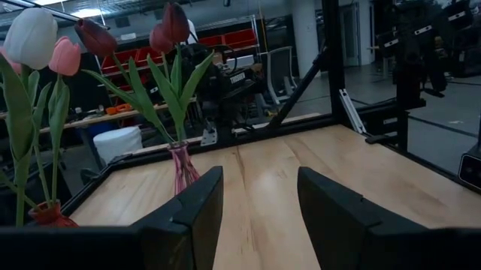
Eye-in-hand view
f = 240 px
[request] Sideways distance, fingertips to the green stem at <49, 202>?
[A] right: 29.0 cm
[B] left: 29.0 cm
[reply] [B]
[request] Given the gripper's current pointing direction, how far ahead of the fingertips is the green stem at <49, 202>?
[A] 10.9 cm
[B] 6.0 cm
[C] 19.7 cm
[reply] [C]
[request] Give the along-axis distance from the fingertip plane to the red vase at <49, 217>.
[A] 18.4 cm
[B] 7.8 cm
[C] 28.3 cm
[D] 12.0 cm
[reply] [A]
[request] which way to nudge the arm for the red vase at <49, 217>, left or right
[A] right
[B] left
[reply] [B]
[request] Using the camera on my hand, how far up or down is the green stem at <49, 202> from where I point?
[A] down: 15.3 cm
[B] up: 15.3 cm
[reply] [A]
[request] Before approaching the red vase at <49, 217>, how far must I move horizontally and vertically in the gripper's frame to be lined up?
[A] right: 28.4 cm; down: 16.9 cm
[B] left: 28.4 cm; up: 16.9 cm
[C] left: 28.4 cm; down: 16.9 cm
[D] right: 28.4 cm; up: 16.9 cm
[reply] [C]
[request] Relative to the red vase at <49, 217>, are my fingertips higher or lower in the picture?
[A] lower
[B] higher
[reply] [B]
